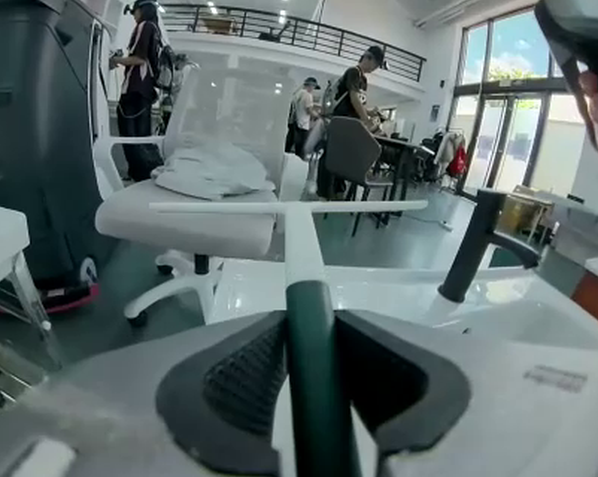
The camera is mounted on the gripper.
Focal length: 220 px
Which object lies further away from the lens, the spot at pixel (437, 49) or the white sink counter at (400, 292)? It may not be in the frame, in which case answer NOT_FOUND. the spot at pixel (437, 49)
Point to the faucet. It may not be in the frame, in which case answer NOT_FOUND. (471, 245)
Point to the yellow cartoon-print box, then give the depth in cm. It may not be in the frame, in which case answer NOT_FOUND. NOT_FOUND
